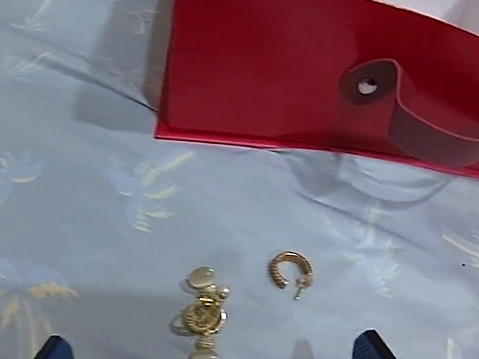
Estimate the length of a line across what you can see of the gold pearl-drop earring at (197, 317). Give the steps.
True size ≈ 1.8 cm
Opposite edges: (179, 314), (225, 322)
Apparent size = √((225 - 179)² + (322 - 314)²) = 47 px
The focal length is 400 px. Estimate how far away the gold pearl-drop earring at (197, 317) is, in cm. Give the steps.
Depth = focal length × true size / apparent size = 400 × 1.8 / 47 = 15.3 cm
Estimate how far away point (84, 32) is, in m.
0.261
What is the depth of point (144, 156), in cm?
19.5
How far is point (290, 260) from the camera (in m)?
0.170
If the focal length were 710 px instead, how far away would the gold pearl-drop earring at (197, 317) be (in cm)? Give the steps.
Depth = focal length × true size / apparent size = 710 × 1.8 / 47 = 27.2 cm
